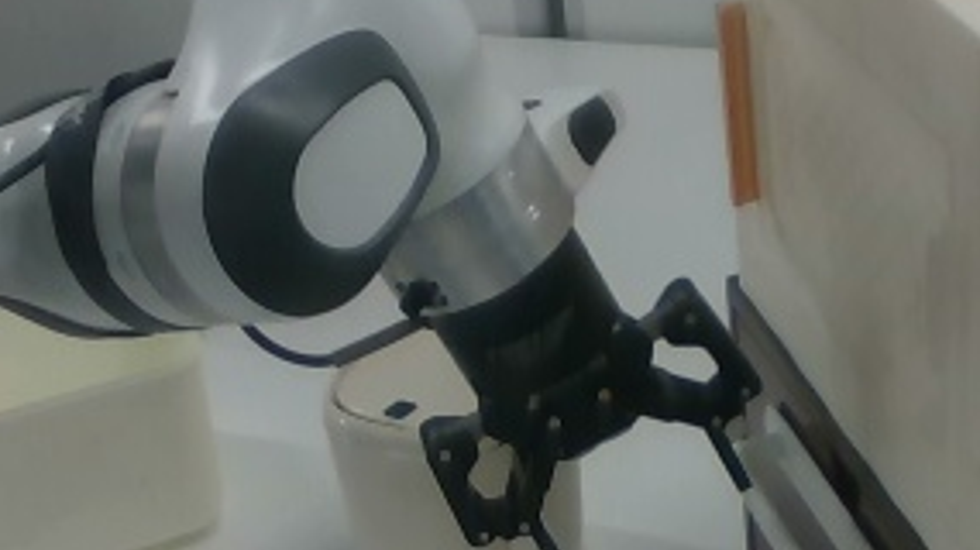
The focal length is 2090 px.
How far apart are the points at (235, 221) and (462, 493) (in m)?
0.23
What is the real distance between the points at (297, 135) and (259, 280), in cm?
5.3
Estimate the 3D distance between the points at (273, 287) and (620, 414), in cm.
22.6
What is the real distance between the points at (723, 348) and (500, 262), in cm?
12.8
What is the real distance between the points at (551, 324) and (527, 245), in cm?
4.1
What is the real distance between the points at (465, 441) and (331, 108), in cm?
22.2
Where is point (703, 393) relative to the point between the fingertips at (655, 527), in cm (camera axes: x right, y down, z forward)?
2.0, -6.1, -2.9
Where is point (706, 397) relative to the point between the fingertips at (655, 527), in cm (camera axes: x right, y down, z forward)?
2.1, -5.9, -3.3
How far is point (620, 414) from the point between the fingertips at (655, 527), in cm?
7.3
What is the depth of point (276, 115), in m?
0.73
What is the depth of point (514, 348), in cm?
87.0
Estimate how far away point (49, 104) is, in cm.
81.9
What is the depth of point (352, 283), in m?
0.77
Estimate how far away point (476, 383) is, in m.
0.89
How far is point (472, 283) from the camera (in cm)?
84.3
